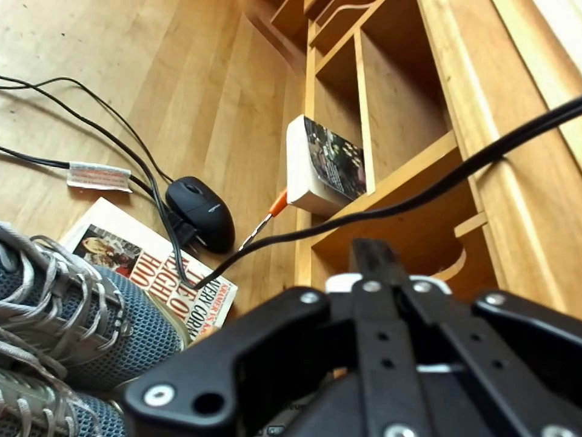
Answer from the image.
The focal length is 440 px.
(1) Which one is closer to the lens, the surface at (212,250) or the surface at (240,101), in this image?
Solution: the surface at (212,250)
(2) If I'm looking through this camera, how far away is the surface at (403,343)?
Solution: 9.4 cm
(3) Depth-wise, the surface at (410,90) or the surface at (456,64): which comes first?
Solution: the surface at (456,64)
(4) farther from camera: the surface at (238,73) than the surface at (439,288)?
Solution: yes
(5) For the log: distance between the surface at (439,288) and the surface at (456,64)?
Solution: 15.9 cm
